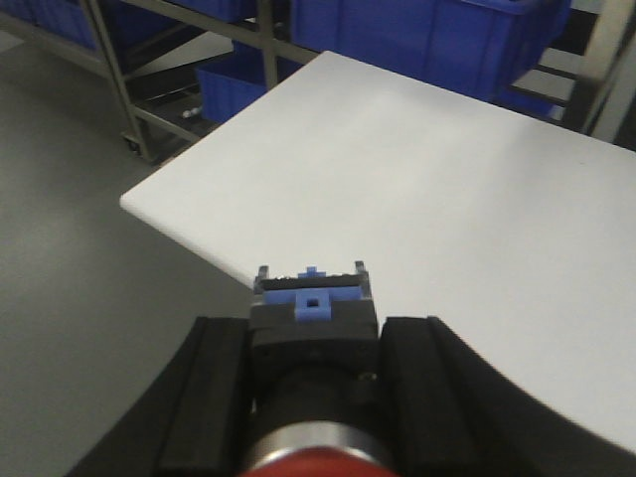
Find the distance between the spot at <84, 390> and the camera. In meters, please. Estimated at 1.272 meters.
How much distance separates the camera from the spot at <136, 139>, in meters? Looks like 1.814 meters.
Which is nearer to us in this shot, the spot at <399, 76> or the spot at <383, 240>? The spot at <383, 240>.
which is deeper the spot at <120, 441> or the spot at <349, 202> The spot at <349, 202> is deeper.
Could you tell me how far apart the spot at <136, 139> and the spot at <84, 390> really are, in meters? roughly 0.919 meters
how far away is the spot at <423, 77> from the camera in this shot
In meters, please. I'd estimate 0.902 meters.
